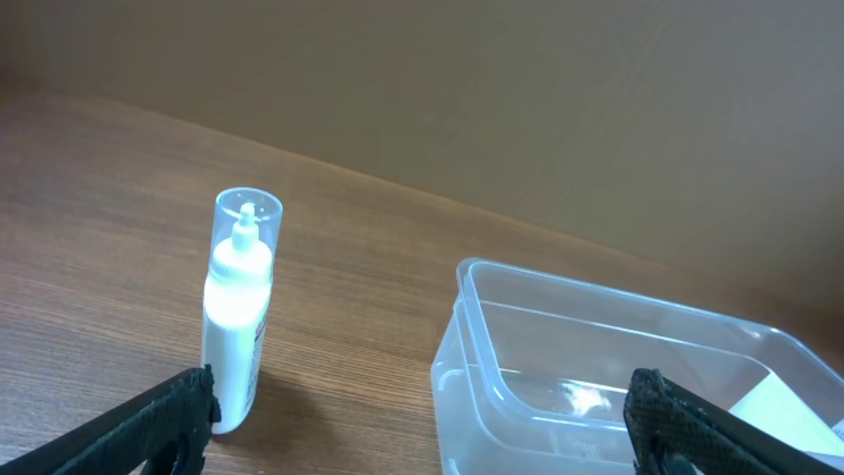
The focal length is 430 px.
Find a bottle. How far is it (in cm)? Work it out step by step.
Position in the image: (239, 317)
Edge pixels: (203, 307), (266, 316)
Span in pixels = sqrt((266 - 203)**2 + (316 - 307)**2) = 64 px
True span ~ 2.9 cm
Depth = focal length * true span / span in pixels = 430 * 2.9 / 64 = 19.5 cm
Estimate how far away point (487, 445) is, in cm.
22.3
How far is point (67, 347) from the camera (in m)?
0.253
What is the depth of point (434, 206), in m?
0.593
